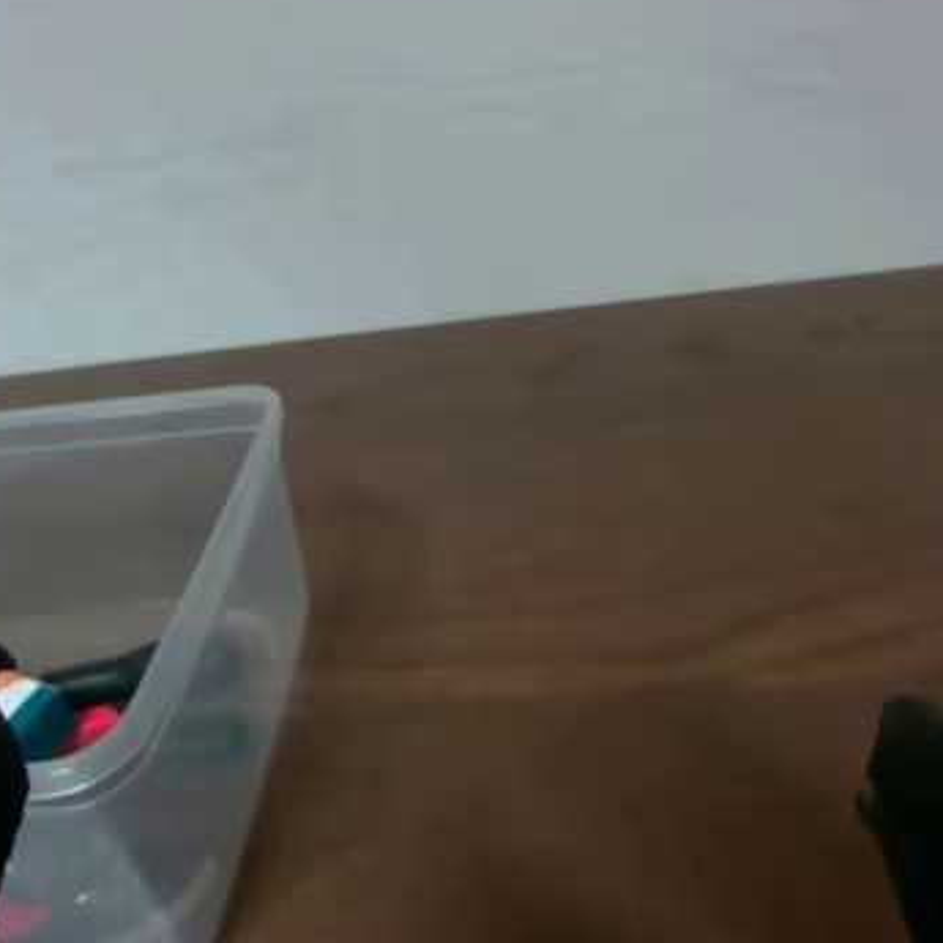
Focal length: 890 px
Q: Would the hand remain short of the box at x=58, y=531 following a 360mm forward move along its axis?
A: Nope.
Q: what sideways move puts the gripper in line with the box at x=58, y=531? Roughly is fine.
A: 165mm to the left.
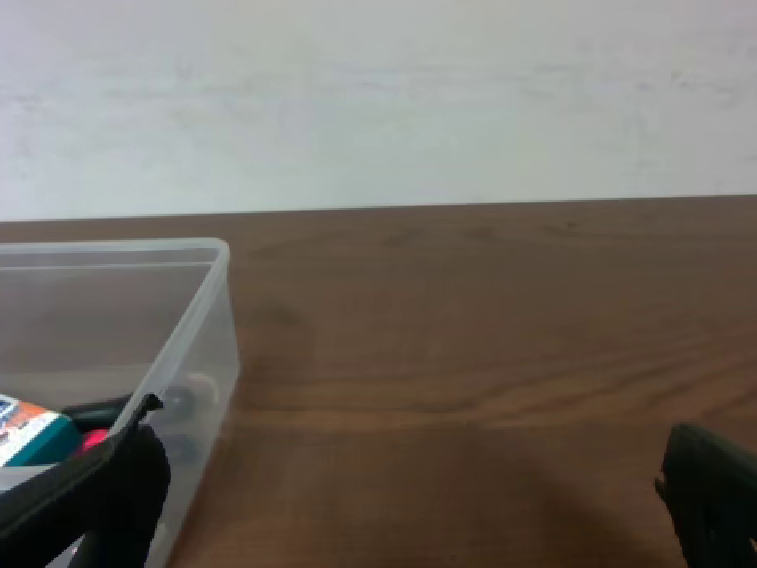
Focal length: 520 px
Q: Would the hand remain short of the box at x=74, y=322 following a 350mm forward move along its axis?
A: Nope.
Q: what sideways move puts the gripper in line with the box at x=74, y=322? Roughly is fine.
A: 235mm to the left.
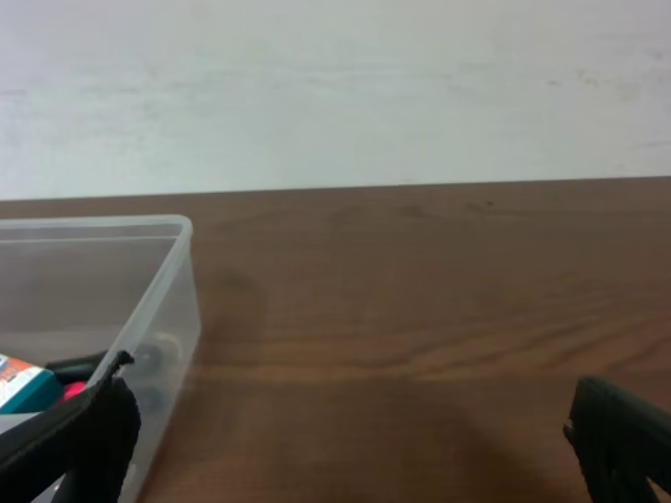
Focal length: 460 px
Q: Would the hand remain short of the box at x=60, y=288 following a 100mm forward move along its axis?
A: Yep.
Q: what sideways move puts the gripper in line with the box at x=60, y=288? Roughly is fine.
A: 231mm to the left.
